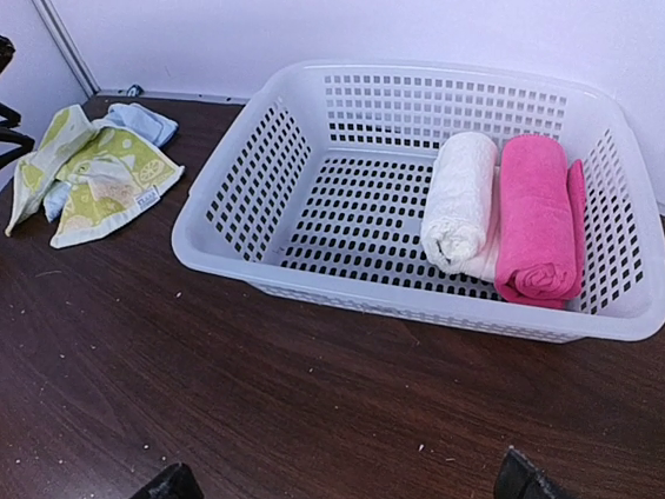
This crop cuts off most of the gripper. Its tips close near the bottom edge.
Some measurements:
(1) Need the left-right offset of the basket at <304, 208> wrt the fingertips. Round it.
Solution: 0.04 m left
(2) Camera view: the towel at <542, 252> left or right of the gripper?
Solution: right
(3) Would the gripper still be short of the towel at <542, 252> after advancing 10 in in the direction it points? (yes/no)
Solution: no
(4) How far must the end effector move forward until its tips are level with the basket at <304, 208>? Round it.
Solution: 0.33 m
